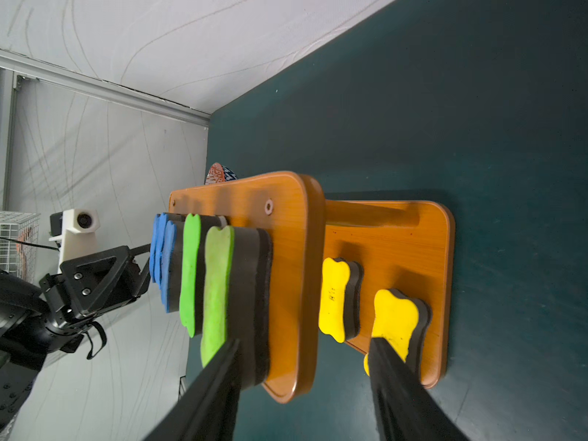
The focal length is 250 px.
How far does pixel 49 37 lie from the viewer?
0.428 m

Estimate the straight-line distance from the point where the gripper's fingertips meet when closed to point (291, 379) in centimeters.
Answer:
1.8

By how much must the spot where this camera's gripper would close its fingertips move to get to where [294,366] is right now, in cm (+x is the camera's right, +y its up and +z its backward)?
(-0.6, -0.8, -0.9)

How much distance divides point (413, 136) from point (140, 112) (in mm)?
683

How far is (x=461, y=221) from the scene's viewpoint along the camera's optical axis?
18.4cm

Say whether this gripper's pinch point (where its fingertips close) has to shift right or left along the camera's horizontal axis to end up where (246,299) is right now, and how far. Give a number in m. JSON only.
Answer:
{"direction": "left", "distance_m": 0.028}

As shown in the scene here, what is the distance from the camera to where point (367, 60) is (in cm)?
27.0

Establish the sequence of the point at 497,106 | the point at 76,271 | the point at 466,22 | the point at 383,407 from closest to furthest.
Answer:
the point at 383,407 → the point at 497,106 → the point at 466,22 → the point at 76,271

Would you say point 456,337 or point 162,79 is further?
point 162,79

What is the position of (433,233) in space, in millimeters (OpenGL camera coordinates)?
(108, -9, -191)

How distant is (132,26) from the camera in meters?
0.377

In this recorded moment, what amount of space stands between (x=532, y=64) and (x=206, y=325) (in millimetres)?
250

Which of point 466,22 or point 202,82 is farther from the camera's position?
point 202,82

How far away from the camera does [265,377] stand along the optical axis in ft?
0.387

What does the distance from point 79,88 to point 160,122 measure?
0.167 metres

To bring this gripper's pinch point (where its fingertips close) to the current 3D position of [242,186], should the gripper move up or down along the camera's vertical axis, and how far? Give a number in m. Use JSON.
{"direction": "up", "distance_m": 0.069}

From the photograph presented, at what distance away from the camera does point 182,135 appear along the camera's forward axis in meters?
0.693

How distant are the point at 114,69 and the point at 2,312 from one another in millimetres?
447

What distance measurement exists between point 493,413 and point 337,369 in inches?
5.35

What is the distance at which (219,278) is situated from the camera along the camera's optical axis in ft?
0.384

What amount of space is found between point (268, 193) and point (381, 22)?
252 millimetres

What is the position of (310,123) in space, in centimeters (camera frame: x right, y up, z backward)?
(2.3, 12.4, -33.6)

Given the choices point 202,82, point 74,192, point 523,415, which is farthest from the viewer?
point 74,192

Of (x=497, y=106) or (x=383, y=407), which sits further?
(x=497, y=106)

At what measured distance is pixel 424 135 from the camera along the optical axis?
0.212 metres

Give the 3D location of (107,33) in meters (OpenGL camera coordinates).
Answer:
(-0.304, 0.284, -0.399)

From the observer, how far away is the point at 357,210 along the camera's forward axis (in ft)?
0.503
